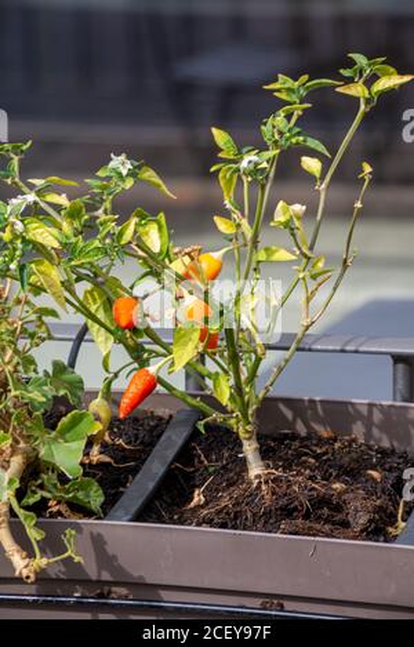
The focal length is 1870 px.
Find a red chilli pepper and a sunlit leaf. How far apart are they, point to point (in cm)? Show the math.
Red chilli pepper: at (137, 391), depth: about 130.9 cm
Sunlit leaf: at (102, 315), depth: about 135.2 cm
Gap across the image: about 5.9 cm
Depth gap = 135.2 - 130.9 = 4.3 cm
Distance = sqrt(gap across the image^2 + depth gap^2) = sqrt(5.9^2 + 4.3^2) = 7.3 cm
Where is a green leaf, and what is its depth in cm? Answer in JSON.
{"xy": [66, 491], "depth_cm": 127.8}
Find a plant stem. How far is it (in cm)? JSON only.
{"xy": [333, 170], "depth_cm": 131.2}
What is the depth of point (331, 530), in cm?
126.8
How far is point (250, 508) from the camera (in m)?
1.306
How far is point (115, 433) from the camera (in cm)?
146.7
